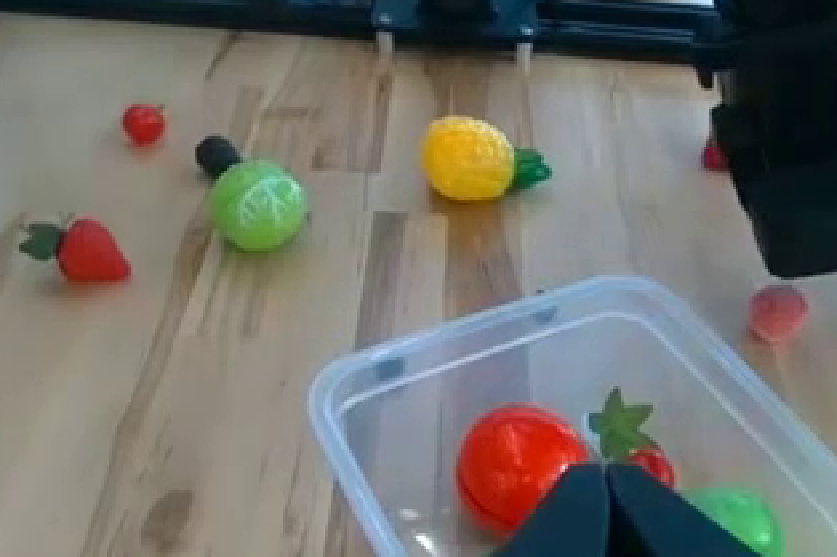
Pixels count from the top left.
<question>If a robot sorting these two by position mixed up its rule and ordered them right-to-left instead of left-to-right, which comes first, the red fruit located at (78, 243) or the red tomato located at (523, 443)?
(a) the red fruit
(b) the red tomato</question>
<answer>(b) the red tomato</answer>
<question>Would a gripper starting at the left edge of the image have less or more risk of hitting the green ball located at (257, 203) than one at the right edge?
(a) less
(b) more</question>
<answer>(b) more</answer>
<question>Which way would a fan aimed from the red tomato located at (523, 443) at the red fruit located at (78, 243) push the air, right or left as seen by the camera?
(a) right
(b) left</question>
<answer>(b) left</answer>
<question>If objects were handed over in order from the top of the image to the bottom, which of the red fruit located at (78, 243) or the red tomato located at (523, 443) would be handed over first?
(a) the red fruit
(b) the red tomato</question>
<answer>(a) the red fruit</answer>
